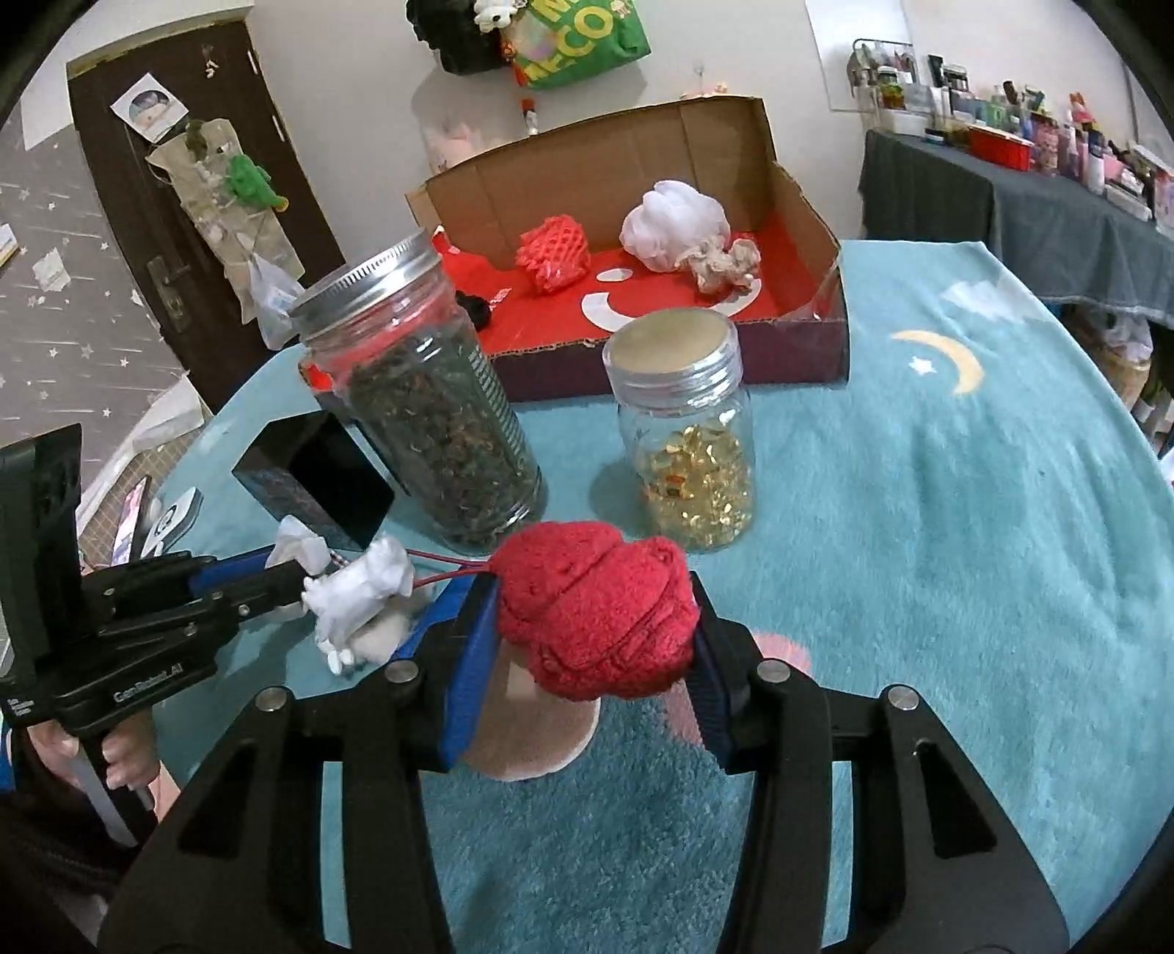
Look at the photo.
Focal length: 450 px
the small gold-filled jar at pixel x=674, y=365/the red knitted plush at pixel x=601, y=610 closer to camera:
red knitted plush
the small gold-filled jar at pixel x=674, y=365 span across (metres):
0.04
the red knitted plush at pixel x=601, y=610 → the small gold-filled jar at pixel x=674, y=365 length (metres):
0.06
